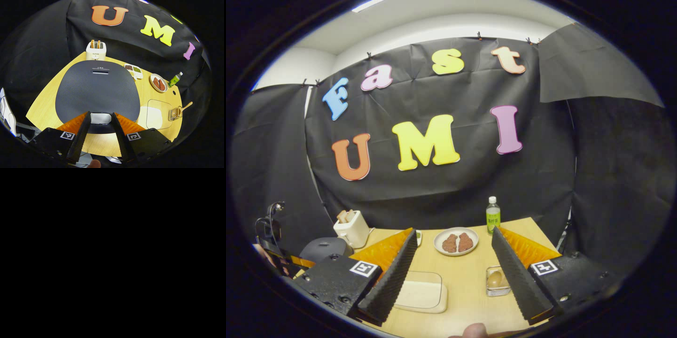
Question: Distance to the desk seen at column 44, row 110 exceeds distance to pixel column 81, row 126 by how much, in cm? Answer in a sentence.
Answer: The desk seen at column 44, row 110 is more remote from the camera than pixel column 81, row 126 by 13.6 cm.

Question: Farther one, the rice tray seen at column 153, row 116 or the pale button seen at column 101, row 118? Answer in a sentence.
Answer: Comparing the pale button seen at column 101, row 118 and the rice tray seen at column 153, row 116, the more distant object is the rice tray.

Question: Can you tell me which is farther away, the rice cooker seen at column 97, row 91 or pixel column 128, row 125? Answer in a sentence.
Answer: Of the rice cooker seen at column 97, row 91 and pixel column 128, row 125, the more remote from the camera is the rice cooker seen at column 97, row 91.

